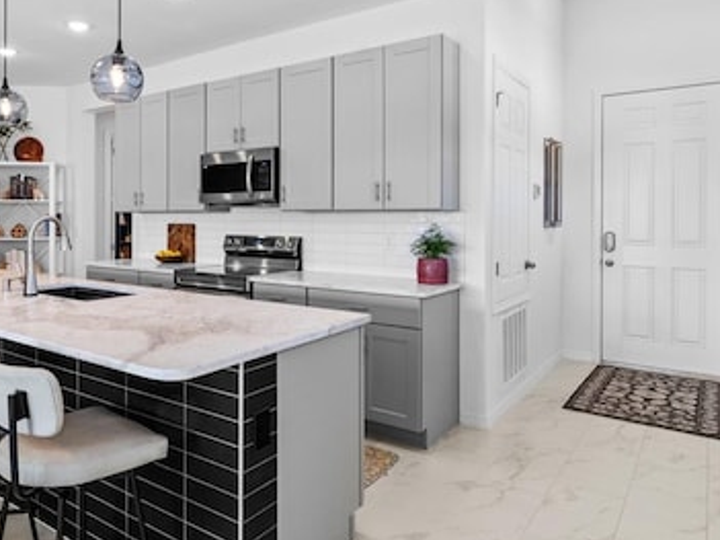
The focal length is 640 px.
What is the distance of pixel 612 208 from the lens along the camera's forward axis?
5.80m

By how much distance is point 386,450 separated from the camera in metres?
3.72

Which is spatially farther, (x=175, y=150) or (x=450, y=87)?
(x=175, y=150)

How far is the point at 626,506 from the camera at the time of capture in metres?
3.20

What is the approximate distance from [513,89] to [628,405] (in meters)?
2.27

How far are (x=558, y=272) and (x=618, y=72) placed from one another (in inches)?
68.4

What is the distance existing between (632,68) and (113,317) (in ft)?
16.0

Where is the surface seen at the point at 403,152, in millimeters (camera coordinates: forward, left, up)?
(4087, -253, 743)

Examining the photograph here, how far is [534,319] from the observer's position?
16.8 ft

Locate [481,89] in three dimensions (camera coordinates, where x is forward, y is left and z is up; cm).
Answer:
(403, -72, 112)

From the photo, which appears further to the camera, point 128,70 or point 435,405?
point 435,405

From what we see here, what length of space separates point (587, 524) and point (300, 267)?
264 centimetres

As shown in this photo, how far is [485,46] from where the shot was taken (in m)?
4.00

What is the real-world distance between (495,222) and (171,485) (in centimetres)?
273

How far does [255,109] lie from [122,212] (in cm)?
220

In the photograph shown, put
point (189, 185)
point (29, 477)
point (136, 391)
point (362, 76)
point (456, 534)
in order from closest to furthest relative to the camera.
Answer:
point (29, 477) → point (136, 391) → point (456, 534) → point (362, 76) → point (189, 185)

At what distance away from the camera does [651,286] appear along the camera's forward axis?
5.69 metres

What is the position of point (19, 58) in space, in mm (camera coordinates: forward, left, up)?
(5250, 3054, 1894)

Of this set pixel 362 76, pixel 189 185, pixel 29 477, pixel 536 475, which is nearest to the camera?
pixel 29 477

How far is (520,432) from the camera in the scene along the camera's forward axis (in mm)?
4118

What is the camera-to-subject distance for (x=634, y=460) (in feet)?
12.3

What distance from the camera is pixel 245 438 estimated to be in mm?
1956
